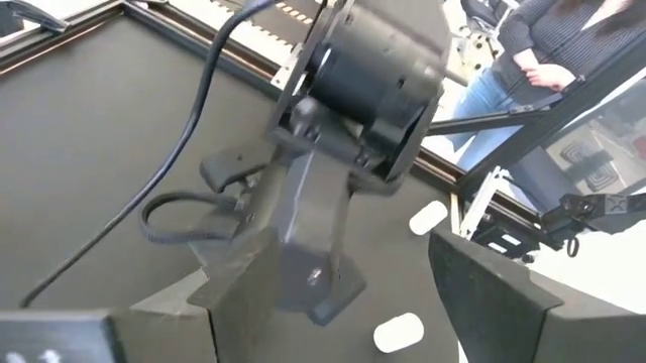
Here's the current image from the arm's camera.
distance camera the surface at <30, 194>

I'd estimate 13.3 inches.

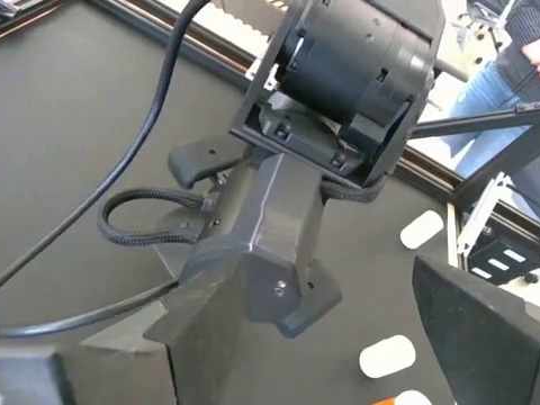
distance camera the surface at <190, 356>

I'd estimate 2.6 inches.

